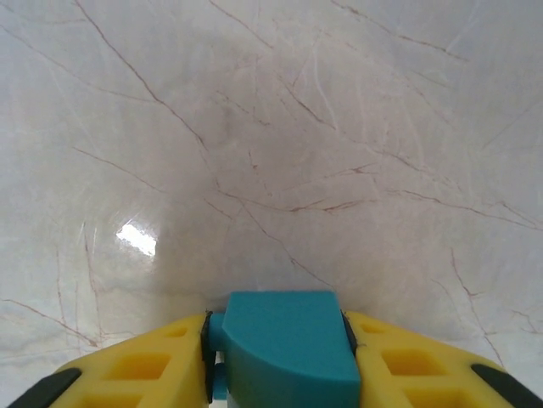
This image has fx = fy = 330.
In camera coordinates, the surface at (349,22) has a depth of 0.073m.
Relative to the camera, the surface at (99,345) sits at a depth of 0.097m.
distance from the surface at (233,76) to the cyan plastic brick @ (284,344) is roughly 0.061m
The depth of the cyan plastic brick @ (284,344) is 0.073m.
The distance between the lens and the surface at (229,161) is 0.082m.
